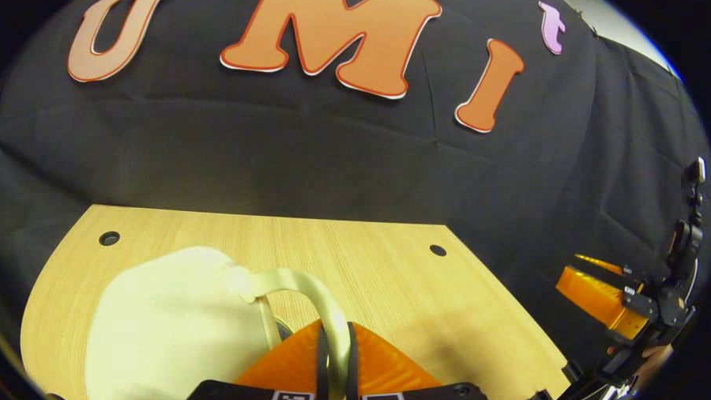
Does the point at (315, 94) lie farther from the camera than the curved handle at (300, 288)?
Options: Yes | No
Yes

